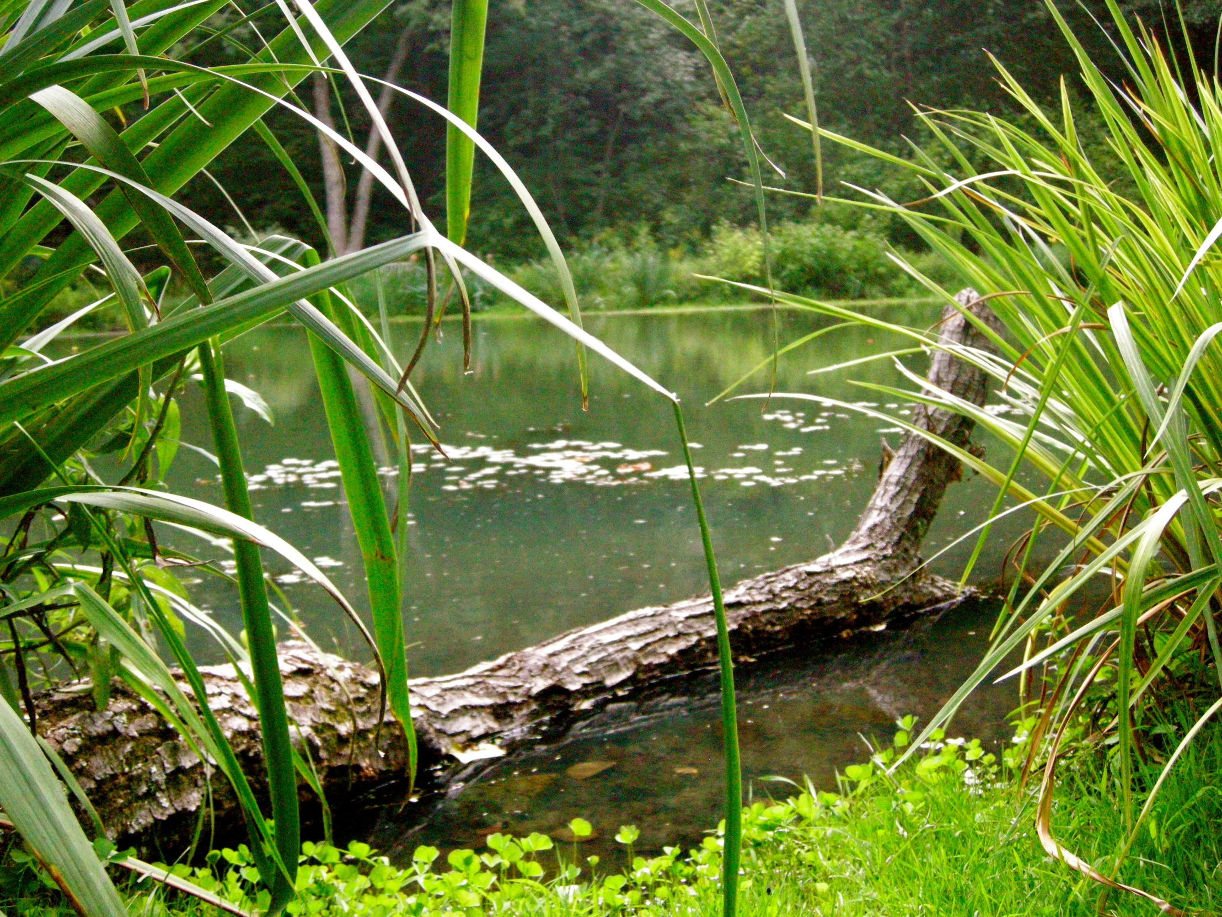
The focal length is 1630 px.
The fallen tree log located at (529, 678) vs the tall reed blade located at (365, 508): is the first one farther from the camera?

Yep.

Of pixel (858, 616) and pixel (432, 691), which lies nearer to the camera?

Pixel (432, 691).

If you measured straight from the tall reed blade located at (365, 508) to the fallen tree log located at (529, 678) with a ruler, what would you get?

1.78m.

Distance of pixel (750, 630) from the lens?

4.14m.

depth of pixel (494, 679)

3.77m.

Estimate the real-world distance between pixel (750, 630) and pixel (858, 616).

0.34m.

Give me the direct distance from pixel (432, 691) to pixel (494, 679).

0.17m.

